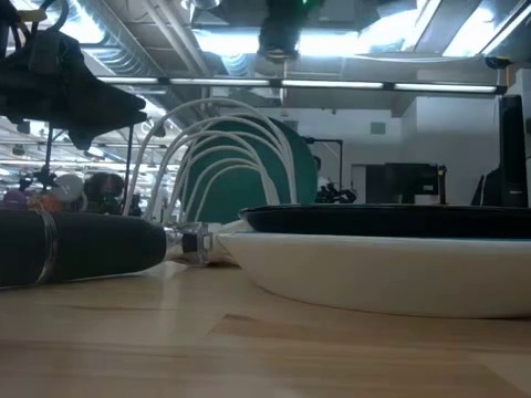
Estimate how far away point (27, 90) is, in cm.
39.9
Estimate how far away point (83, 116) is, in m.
0.460
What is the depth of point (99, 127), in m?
0.458
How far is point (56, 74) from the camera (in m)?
0.381
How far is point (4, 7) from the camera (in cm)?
41.6
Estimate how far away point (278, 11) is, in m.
0.536
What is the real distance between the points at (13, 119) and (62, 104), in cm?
6.6
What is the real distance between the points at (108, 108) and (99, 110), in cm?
1.0
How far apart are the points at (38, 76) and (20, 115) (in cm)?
10.2
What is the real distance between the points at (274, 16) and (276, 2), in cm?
3.0
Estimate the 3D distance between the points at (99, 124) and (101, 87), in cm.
5.5
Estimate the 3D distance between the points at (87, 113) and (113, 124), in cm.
4.6
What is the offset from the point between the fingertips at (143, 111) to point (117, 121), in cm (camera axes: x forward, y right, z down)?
0.3, -3.4, 1.2
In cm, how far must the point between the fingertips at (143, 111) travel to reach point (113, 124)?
4.2
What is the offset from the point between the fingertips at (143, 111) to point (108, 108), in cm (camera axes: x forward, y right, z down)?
-4.0, -2.3, 0.7
